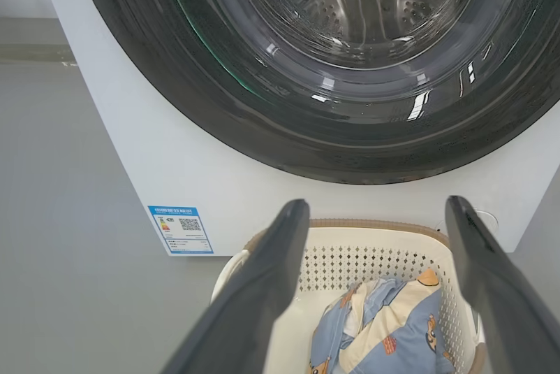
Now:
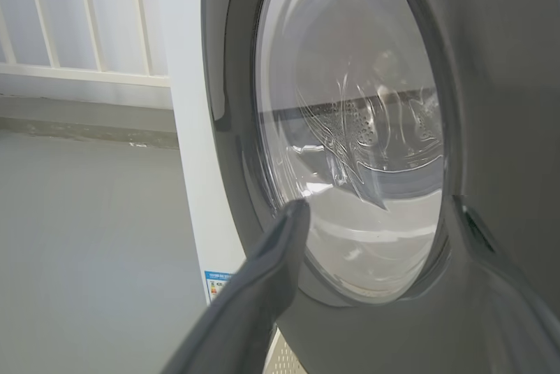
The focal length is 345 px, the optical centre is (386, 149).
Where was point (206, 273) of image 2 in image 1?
[151, 208]
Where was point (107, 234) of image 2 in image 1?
[42, 168]
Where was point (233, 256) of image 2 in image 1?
[176, 187]
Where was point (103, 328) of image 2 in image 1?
[45, 275]
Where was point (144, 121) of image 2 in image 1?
hidden
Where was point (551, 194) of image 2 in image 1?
moved
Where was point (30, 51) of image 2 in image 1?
out of view
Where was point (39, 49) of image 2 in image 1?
out of view
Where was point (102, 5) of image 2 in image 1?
out of view
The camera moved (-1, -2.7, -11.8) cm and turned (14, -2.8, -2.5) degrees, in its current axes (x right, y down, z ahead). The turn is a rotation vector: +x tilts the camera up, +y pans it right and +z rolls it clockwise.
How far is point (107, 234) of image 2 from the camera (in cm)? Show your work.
Match in image 1: (42, 168)
Lens distortion: too large to triangulate
Depth ≈ 80.2 cm
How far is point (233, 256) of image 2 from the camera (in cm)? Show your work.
Match in image 1: (176, 187)
Lens distortion: small
With the camera's turn undone = (176, 187) rotated by (-14, 2.8, 2.5) degrees = (184, 265)
Disparity in x = 184 - 233 = -49 px
Pixels from centre = 184 - 386 = -202 px
Depth = (focal length × move right - pixels from centre × move ahead) / disparity = (345 × (-1) - (-202) × (-11.8)) / (-49) = (-345 - 2383.6) / (-49) = -2728.6 / (-49) = 55.7 cm
